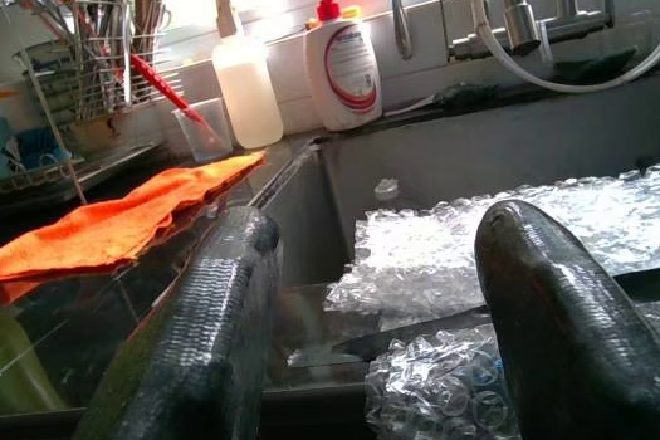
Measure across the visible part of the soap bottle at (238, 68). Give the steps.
Actual size ≈ 6.7 cm
Edges: (216, 74), (265, 62)
Apparent size = √((265 - 216)² + (74 - 62)²) = 50 px
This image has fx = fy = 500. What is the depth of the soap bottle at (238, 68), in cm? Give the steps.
Distance = focal length × actual size / apparent size = 500 × 6.7 / 50 = 67.0 cm
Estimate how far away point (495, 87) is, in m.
0.607
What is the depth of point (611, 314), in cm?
6.3
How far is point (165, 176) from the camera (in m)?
0.599
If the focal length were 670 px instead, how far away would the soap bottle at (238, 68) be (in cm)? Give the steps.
Distance = focal length × actual size / apparent size = 670 × 6.7 / 50 = 89.8 cm
